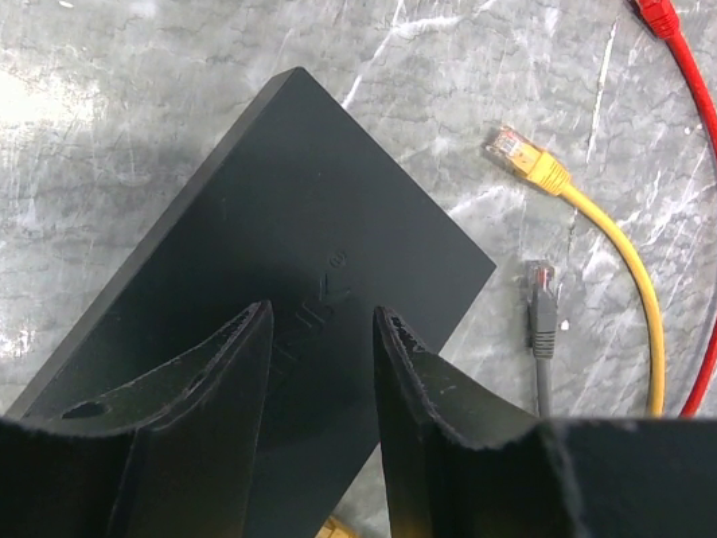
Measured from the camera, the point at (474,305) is 8.8 inches away.
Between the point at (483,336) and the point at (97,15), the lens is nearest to the point at (97,15).
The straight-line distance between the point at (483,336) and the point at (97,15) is 7.2 inches.
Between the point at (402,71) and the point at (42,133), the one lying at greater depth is the point at (402,71).
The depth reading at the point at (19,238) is 5.5 inches.
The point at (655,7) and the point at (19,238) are 10.5 inches apart.
